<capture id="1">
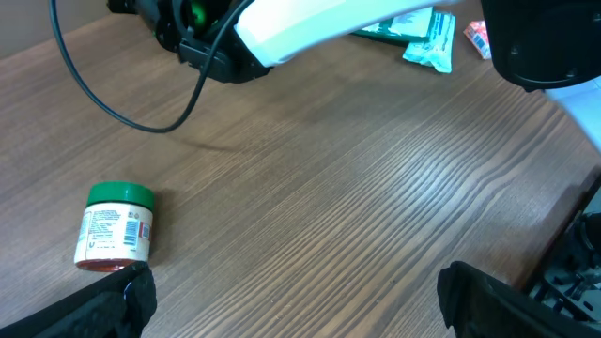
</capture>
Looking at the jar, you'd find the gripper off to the right in this shot.
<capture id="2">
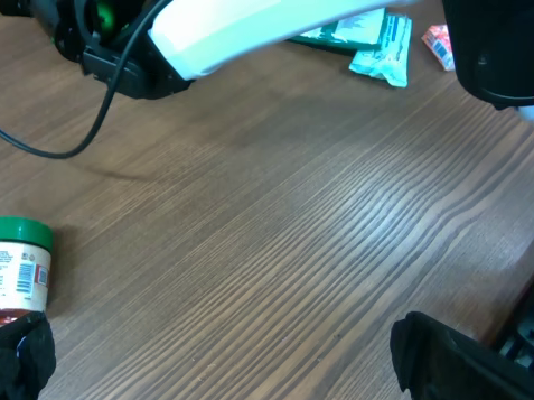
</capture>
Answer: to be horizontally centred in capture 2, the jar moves right.
